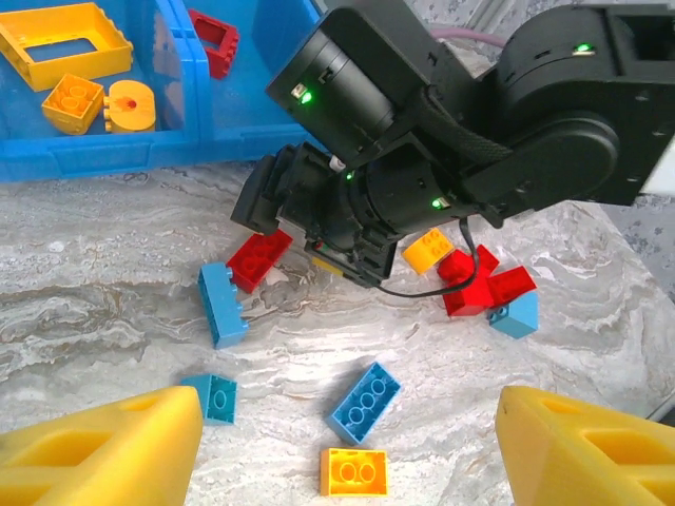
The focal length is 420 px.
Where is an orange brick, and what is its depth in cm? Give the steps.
Location: (352, 472)
Opposite edges: (321, 472), (386, 472)
Size in the image = 386 - 321 = 65 px
Real size ~ 5.1 cm
Depth = focal length * real size / size in the image = 420 * 5.1 / 65 = 33.0 cm
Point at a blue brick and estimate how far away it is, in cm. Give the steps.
Location: (364, 401)
Opposite edges: (340, 435), (390, 374)
Size in the image = sqrt((390 - 340)**2 + (435 - 374)**2) = 79 px
Real size ~ 6.7 cm
Depth = focal length * real size / size in the image = 420 * 6.7 / 79 = 35.6 cm
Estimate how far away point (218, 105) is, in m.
0.466
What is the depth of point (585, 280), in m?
0.567
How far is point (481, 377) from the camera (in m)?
0.422
